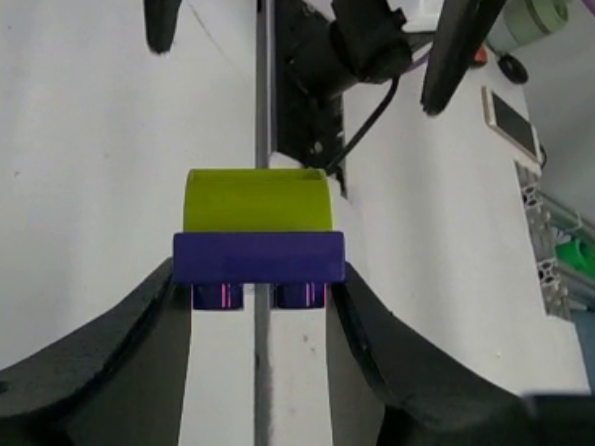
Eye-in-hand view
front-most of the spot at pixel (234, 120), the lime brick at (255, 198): the lime brick at (255, 198)
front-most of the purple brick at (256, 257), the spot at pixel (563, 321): the purple brick at (256, 257)
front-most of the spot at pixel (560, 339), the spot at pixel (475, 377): the spot at pixel (475, 377)
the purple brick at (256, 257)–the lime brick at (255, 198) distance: 1.8 cm
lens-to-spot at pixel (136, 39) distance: 49.3 cm
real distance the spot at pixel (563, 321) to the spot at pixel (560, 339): 3.6 cm
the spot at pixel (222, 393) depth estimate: 44.5 cm
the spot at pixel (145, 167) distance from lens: 45.8 cm
